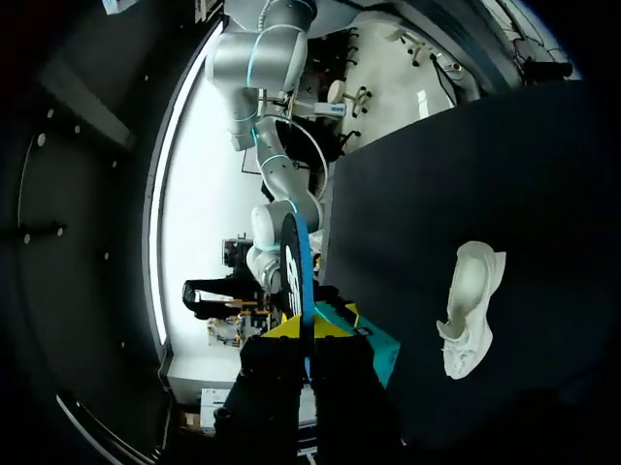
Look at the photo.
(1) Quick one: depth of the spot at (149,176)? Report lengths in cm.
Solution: about 219.5 centimetres
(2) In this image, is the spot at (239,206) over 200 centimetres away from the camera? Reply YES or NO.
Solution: YES
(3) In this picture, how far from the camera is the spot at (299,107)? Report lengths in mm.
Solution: about 2626 millimetres
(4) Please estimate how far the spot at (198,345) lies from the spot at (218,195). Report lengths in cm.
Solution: about 265.4 centimetres
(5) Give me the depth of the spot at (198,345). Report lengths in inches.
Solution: about 114.9 inches
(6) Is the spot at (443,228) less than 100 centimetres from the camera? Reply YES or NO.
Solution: YES
